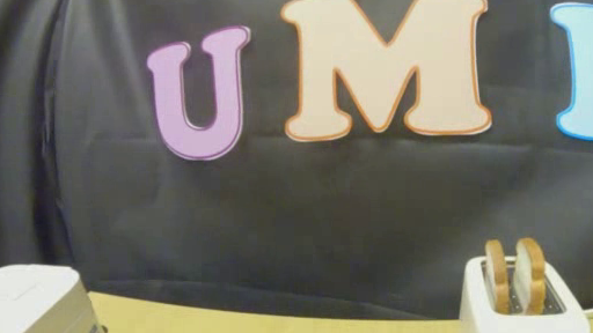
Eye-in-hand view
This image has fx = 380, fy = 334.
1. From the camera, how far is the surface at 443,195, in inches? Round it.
Its depth is about 24in.
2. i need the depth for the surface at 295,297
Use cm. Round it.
Depth: 75cm.
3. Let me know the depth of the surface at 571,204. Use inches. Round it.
I'd say 20in.
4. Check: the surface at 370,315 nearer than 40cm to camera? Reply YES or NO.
NO
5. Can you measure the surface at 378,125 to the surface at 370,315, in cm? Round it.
That's roughly 42cm.
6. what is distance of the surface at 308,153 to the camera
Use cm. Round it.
It's roughly 70cm from the lens.
